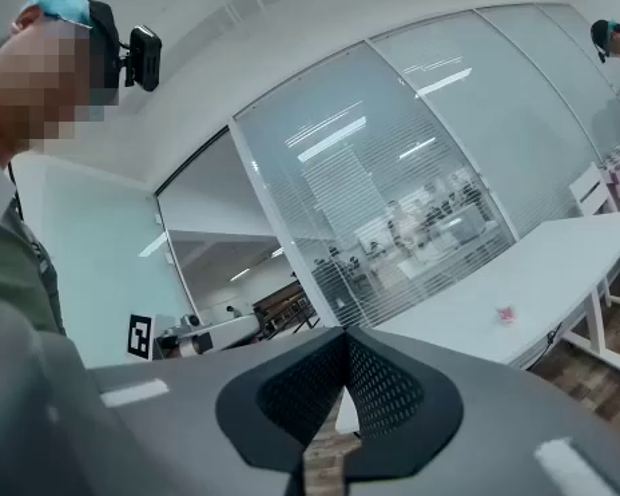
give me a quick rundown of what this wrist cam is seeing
It's a wide-angle view of a bright office-like room with large glass partitions and a white table on the right. A person wearing a cap with a device mounted on it is at the left edge, and part of another person shows at the top right. The dark gripper jaws fill the bottom of the frame.
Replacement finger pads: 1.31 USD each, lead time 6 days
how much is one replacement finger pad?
One pad costs 1.31 USD.
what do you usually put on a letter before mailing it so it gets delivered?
A postage stamp and an address
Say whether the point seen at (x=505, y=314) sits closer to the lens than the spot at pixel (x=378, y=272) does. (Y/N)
Y
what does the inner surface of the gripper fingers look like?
The inner faces are black with a grid of small holes or dimples.
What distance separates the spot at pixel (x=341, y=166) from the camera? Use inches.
41.1
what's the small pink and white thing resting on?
It's resting on the white table.
